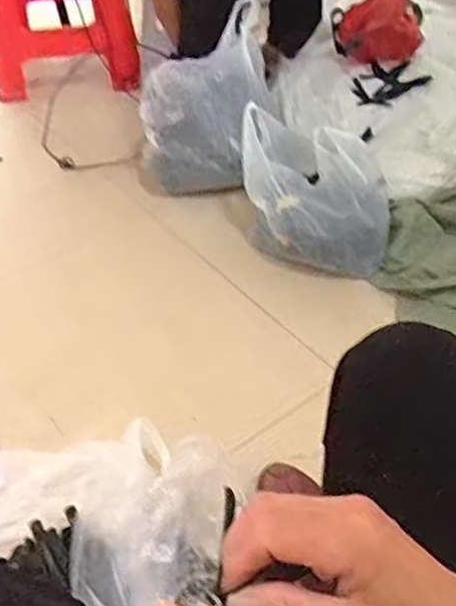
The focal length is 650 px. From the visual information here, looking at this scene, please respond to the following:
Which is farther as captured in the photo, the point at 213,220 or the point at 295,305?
the point at 213,220

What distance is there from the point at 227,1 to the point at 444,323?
2.925 ft

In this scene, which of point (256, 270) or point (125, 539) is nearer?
point (125, 539)

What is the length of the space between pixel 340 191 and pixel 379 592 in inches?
42.61

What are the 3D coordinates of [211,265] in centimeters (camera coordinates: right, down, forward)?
(-3.3, -7.5, 131.4)

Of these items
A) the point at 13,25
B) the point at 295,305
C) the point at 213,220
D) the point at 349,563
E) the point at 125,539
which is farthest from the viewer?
the point at 13,25

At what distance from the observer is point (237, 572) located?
29.0 centimetres

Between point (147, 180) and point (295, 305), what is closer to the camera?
point (295, 305)

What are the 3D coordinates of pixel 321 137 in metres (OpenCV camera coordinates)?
(0.186, -0.327, 1.315)

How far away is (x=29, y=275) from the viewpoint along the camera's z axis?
136.1 cm

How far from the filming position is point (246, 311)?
1269mm

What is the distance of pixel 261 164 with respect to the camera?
1277mm

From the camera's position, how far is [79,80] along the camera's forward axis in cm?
185.0

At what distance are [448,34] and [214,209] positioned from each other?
705 millimetres

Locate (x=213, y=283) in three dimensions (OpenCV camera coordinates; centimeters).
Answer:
(-2.9, -3.9, 130.2)

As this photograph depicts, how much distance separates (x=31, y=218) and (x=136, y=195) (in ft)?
0.824

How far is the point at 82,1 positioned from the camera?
1780 mm

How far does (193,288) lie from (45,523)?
1.853 feet

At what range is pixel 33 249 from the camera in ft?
4.560

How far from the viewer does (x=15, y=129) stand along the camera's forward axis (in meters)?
1.776

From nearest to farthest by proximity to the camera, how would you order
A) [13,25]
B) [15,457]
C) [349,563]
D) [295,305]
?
[349,563] → [15,457] → [295,305] → [13,25]

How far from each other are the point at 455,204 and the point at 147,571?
0.909 meters

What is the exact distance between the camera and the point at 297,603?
0.281 m
